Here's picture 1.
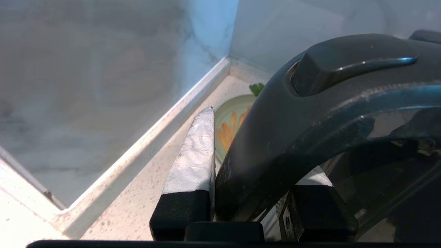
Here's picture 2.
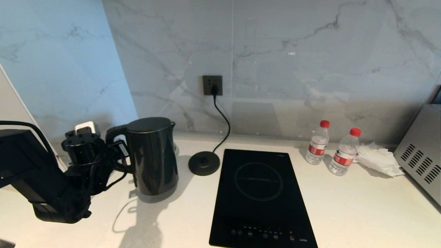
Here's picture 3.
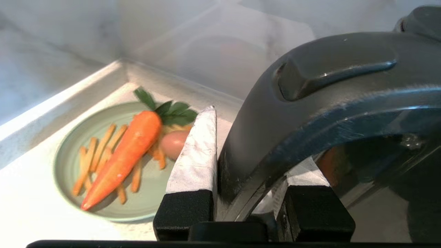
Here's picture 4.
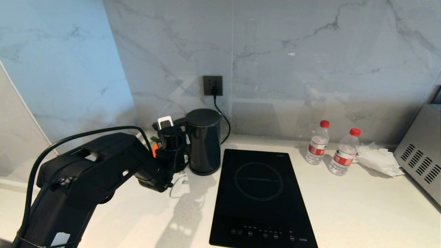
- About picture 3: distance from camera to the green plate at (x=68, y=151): 306 mm
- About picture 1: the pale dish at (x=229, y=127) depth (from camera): 429 mm
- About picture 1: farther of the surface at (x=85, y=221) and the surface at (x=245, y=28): the surface at (x=245, y=28)
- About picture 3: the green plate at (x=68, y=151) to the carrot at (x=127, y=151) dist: 91 mm
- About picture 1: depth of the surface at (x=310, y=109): 72 mm
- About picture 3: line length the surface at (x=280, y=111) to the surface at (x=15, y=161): 382 mm
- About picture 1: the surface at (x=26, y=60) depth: 143 mm
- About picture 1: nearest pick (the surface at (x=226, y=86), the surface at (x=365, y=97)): the surface at (x=365, y=97)
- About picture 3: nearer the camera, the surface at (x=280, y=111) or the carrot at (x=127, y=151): the surface at (x=280, y=111)
